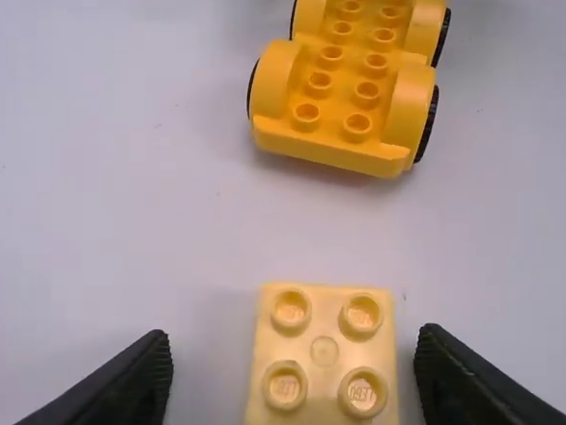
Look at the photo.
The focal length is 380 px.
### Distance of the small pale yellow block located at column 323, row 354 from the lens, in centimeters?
~8.2 centimeters

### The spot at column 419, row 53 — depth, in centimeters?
~13.8 centimeters

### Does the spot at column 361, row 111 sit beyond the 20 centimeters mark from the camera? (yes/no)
No

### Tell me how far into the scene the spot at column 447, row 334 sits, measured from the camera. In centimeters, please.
~8.3 centimeters

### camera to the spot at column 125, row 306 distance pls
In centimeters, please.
~11.0 centimeters

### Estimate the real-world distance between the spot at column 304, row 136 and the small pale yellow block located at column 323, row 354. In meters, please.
~0.066 meters

